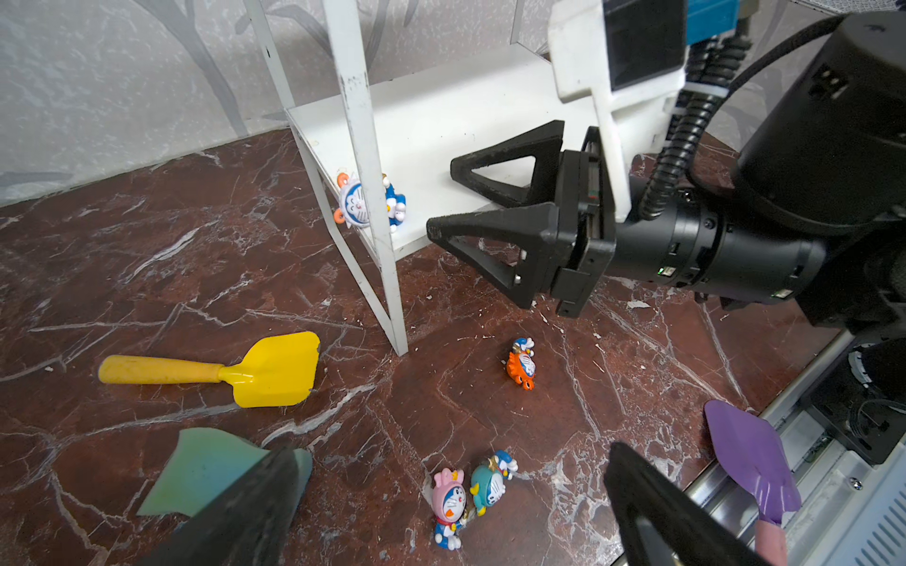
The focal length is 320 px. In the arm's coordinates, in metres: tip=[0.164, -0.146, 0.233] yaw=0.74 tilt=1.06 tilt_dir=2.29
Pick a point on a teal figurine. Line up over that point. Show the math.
Teal figurine: at (487, 482)
Where the gripper would land: (437, 496)
Offset right in the image ≈ 0.043 m
Offset up in the image ≈ 0.009 m
Image right, in the arm's axes = (cos(yaw), sin(yaw)) = (cos(0.74), sin(0.74)) = (0.738, 0.674)
Image up, in the arm's axes = (-sin(yaw), cos(yaw)) = (-0.674, 0.738)
Move = offset right * image right + offset up * image up = 0.043 * (0.738, 0.674) + 0.009 * (-0.674, 0.738) = (0.026, 0.036) m
Target = tip + move = (0.164, -0.146) + (0.026, 0.036) = (0.190, -0.110) m
Distance to move = sqrt(0.026^2 + 0.036^2) = 0.044 m
Already lined up (within 0.02 m)? 0.044 >= 0.02, so no
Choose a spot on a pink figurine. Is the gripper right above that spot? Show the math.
Pink figurine: at (448, 505)
Where the gripper would land: (437, 496)
Offset right in the image ≈ 0.010 m
Offset up in the image ≈ -0.005 m
Image right, in the arm's axes = (cos(yaw), sin(yaw)) = (cos(0.74), sin(0.74)) = (0.738, 0.674)
Image up, in the arm's axes = (-sin(yaw), cos(yaw)) = (-0.674, 0.738)
Move = offset right * image right + offset up * image up = 0.010 * (0.738, 0.674) + (-0.005) * (-0.674, 0.738) = (0.011, 0.003) m
Target = tip + move = (0.164, -0.146) + (0.011, 0.003) = (0.175, -0.143) m
Distance to move = sqrt(0.011^2 + 0.003^2) = 0.011 m
Lined up (within 0.02 m)? 0.011 < 0.02, so yes
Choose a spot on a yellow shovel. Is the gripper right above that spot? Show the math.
Yellow shovel: at (221, 373)
Where the gripper would land: (437, 496)
Offset right in the image ≈ -0.221 m
Offset up in the image ≈ 0.100 m
Image right, in the arm's axes = (cos(yaw), sin(yaw)) = (cos(0.74), sin(0.74)) = (0.738, 0.674)
Image up, in the arm's axes = (-sin(yaw), cos(yaw)) = (-0.674, 0.738)
Move = offset right * image right + offset up * image up = -0.221 * (0.738, 0.674) + 0.100 * (-0.674, 0.738) = (-0.230, -0.075) m
Target = tip + move = (0.164, -0.146) + (-0.230, -0.075) = (-0.066, -0.221) m
Distance to move = sqrt((-0.230)^2 + (-0.075)^2) = 0.242 m
Lined up (within 0.02 m)? 0.242 >= 0.02, so no
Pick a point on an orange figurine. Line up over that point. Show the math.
Orange figurine: at (522, 364)
Where the gripper would land: (437, 496)
Offset right in the image ≈ 0.084 m
Offset up in the image ≈ 0.106 m
Image right, in the arm's axes = (cos(yaw), sin(yaw)) = (cos(0.74), sin(0.74)) = (0.738, 0.674)
Image up, in the arm's axes = (-sin(yaw), cos(yaw)) = (-0.674, 0.738)
Move = offset right * image right + offset up * image up = 0.084 * (0.738, 0.674) + 0.106 * (-0.674, 0.738) = (-0.009, 0.135) m
Target = tip + move = (0.164, -0.146) + (-0.009, 0.135) = (0.155, -0.011) m
Distance to move = sqrt((-0.009)^2 + 0.135^2) = 0.135 m
Already lined up (within 0.02 m)? 0.135 >= 0.02, so no
